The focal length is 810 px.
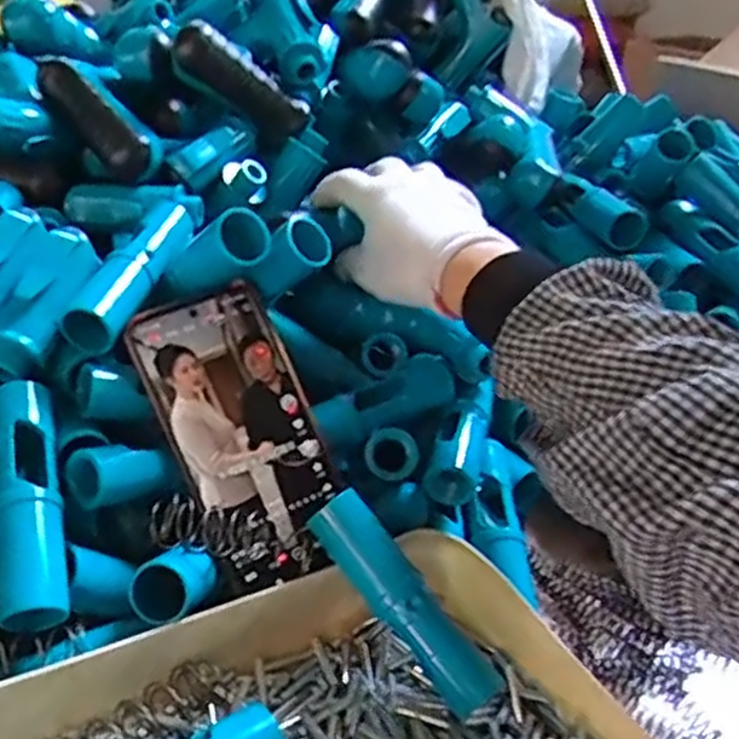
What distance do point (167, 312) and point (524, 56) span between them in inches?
18.99

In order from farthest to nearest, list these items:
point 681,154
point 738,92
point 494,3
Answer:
point 738,92 > point 494,3 > point 681,154

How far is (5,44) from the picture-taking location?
611mm

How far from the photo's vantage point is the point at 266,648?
42.2 cm

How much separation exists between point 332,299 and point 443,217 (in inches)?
3.59

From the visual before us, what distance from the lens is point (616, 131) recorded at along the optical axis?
2.341 feet

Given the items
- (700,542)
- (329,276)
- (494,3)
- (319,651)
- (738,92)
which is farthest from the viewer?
(738,92)

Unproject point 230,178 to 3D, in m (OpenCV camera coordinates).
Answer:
(-0.099, -0.134, 0.573)

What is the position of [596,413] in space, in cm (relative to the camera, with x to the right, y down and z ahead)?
(9.7, 1.9, 35.5)

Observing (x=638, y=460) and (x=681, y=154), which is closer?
(x=638, y=460)

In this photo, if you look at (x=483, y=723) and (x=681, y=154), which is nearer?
(x=483, y=723)

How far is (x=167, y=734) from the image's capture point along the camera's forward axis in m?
0.367

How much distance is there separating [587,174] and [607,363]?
39.5cm

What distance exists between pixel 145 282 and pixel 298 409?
109 millimetres

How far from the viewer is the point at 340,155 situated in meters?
0.753

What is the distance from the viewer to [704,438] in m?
0.307

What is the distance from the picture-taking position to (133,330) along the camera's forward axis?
0.414 meters

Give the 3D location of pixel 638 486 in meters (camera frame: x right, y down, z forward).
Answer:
(0.103, 0.045, 0.317)

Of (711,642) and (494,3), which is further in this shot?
(494,3)

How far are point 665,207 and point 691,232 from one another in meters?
0.073

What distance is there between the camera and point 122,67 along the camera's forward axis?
57.9cm

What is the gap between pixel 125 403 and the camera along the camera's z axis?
0.411 meters

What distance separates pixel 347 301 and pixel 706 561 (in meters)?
0.298
